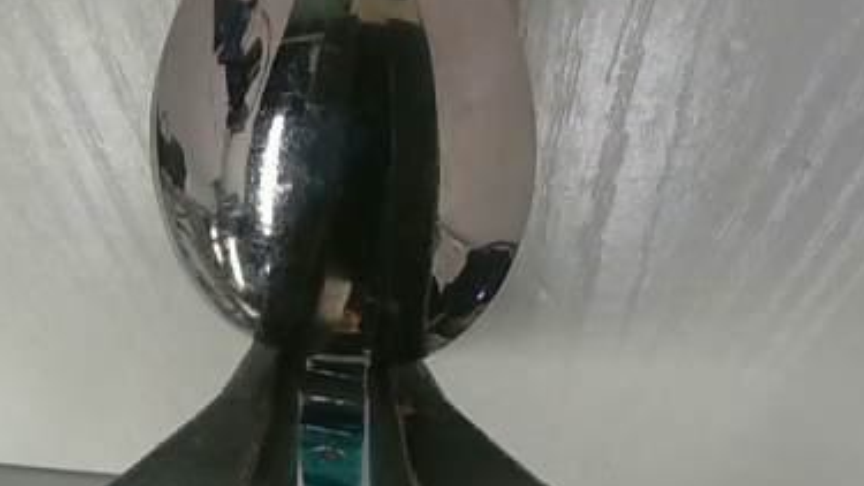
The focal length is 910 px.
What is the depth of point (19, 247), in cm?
13.8
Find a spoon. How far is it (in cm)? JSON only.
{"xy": [344, 123], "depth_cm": 9.4}
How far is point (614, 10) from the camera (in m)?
0.089
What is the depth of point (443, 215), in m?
0.103
